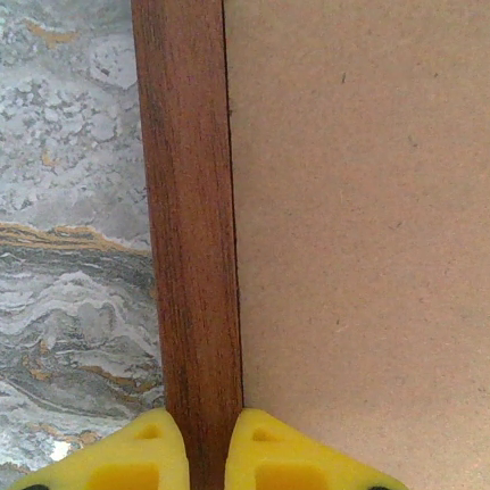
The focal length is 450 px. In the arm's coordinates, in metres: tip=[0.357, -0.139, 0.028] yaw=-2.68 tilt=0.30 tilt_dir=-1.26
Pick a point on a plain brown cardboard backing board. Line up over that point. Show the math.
Plain brown cardboard backing board: pixel (396, 124)
Going straight down, the gripper lands at: (205, 419)
Offset right in the image ~ 0.039 m
Offset up in the image ~ 0.064 m
Image right, in the arm's axes = (cos(yaw), sin(yaw)) = (cos(-2.68), sin(-2.68)) = (-0.895, -0.445)
Image up, in the arm's axes = (-sin(yaw), cos(yaw)) = (0.445, -0.895)
Move = offset right * image right + offset up * image up = 0.039 * (-0.895, -0.445) + 0.064 * (0.445, -0.895) = (-0.006, -0.075) m
Goal = tip + move = (0.357, -0.139) + (-0.006, -0.075) = (0.351, -0.214) m
Length of the move = sqrt((-0.006)**2 + (-0.075)**2) = 0.075 m
Lined up before the move (within 0.02 m)? 0.075 >= 0.02, so no
